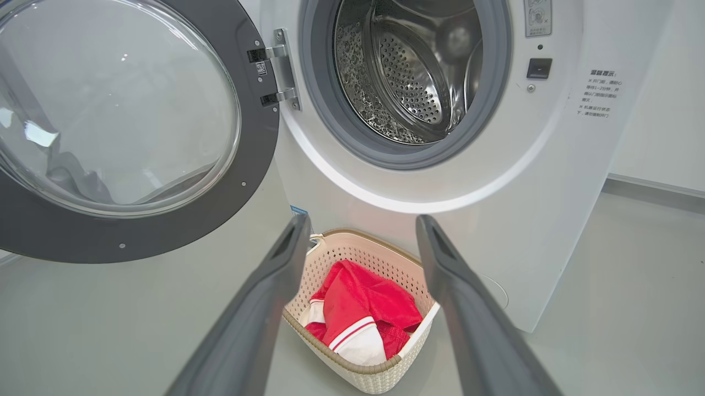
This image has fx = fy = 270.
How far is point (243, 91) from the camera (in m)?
0.43
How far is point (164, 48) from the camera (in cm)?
33.7
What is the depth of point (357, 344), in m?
0.41
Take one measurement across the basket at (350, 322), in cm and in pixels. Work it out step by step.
Physical span ≈ 24.1 cm
Edge pixels: (329, 366), (390, 245)
Span in the image = √((390 - 329)² + (366 - 245)²) = 136 px
